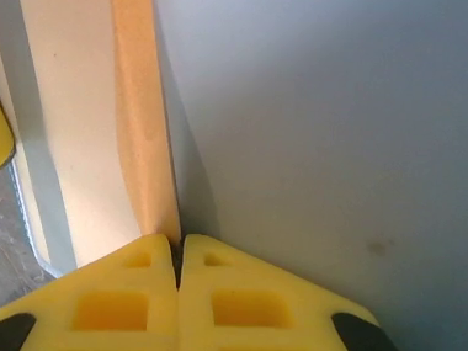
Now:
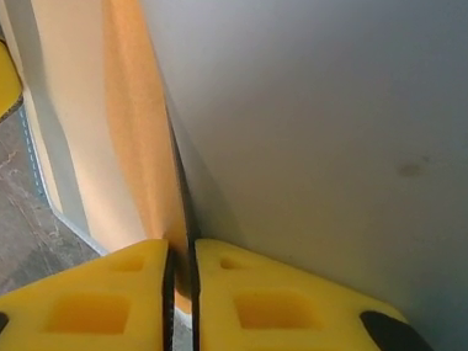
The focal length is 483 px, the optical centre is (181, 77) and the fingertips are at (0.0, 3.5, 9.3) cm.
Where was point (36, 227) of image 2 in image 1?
[21, 271]
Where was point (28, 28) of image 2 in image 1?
[27, 87]
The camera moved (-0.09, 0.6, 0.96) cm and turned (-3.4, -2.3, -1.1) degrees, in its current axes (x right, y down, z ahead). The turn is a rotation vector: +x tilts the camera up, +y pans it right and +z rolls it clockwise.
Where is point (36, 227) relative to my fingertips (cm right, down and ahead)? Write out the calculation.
Same point in image 1: (21, 271)
Lens distortion: small
Without the rotation = (21, 271) rotated by (3.4, 2.3, 1.1) degrees = (42, 234)
Shift in y = 234 - 227 = 7 px, too small to triangulate
Estimated depth ≈ 17.2 cm
Right of the camera = (x - centre x) * depth / focal length = (36 - 181) * 17.2 / 483 = -5.2 cm
Down from the camera = (y - centre y) * depth / focal length = (227 - 77) * 17.2 / 483 = 5.3 cm
From the fingertips = (right, down, depth) - fingertips = (-5.2, 5.3, 17.2) - (0.0, 3.5, 9.3) = (-5.2, 1.8, 7.9) cm
Is that point where the fingertips would close? no
